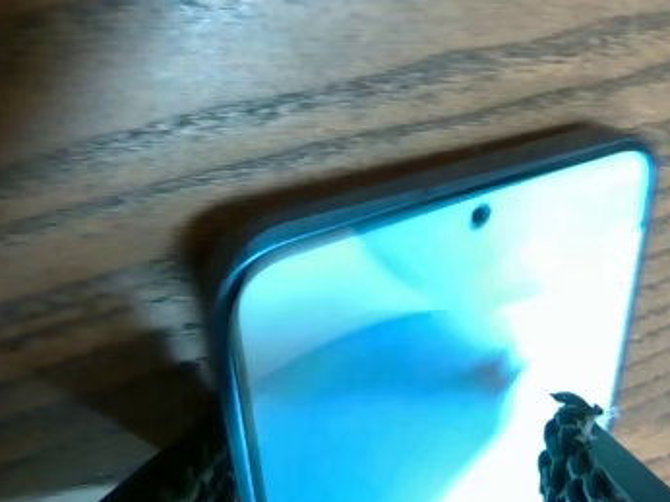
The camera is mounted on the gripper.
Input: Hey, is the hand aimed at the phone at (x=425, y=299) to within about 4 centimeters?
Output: Yes
